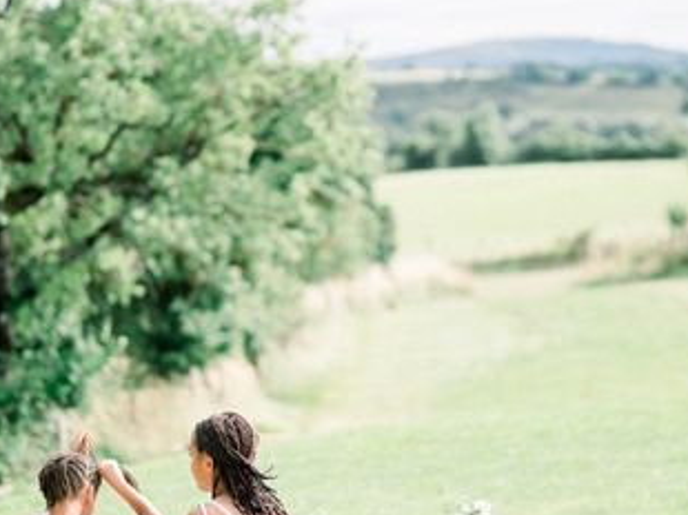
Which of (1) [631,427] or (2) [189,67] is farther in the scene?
(2) [189,67]

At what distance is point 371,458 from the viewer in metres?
17.8

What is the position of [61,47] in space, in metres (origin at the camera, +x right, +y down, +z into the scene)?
(-4.29, -3.18, 23.18)

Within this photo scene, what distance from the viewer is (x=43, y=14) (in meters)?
24.0

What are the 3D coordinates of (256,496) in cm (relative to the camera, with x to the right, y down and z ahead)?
(-36, 99, 638)

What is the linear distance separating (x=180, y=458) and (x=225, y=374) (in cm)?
795

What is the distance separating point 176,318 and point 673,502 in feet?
46.3

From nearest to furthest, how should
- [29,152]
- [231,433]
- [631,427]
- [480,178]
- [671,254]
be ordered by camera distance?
[231,433] < [631,427] < [29,152] < [671,254] < [480,178]

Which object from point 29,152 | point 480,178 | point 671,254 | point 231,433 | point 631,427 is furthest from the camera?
point 480,178

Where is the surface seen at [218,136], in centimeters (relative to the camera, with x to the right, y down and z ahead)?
(-210, -202, 2564)

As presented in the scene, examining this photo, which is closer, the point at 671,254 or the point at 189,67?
the point at 189,67

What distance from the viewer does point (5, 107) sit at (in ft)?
74.9

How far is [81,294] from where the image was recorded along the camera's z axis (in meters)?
24.5

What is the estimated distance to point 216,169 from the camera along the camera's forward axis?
26.0m

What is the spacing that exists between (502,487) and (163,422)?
1134cm

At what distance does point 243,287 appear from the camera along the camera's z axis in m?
27.2

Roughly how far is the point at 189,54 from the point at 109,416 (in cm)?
603

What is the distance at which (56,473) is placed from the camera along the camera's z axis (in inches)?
259

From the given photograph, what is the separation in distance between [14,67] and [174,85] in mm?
3202

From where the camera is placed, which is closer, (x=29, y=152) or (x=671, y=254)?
(x=29, y=152)

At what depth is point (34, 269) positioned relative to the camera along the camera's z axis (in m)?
24.5

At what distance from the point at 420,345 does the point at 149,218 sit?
14543 millimetres

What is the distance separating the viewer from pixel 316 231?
2978 cm
